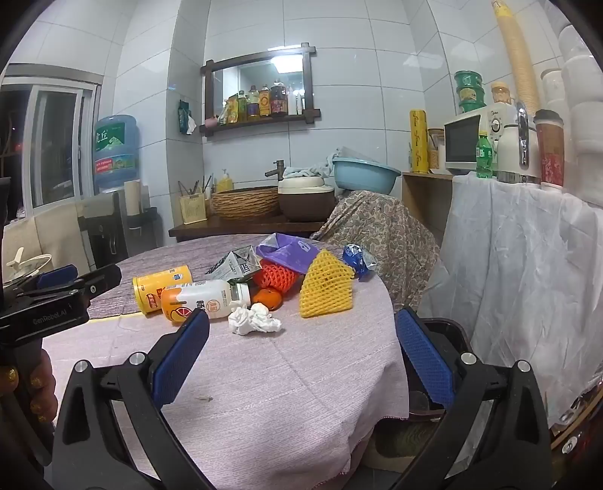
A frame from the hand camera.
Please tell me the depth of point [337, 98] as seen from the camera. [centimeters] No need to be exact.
The camera is 119 centimeters from point [337, 98].
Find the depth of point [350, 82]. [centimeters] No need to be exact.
About 115 centimeters from the camera.
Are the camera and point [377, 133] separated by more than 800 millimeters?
Yes.
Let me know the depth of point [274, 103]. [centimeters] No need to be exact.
Close to 113 centimeters.
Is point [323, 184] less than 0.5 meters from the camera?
No.
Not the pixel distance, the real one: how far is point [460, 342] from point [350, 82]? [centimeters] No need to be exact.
Estimated: 141 centimeters.
